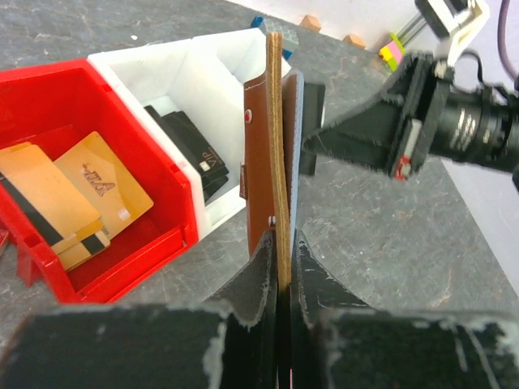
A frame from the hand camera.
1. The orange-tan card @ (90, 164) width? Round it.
4 cm
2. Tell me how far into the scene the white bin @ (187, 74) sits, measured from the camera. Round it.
39 cm
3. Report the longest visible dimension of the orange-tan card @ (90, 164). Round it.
8 cm
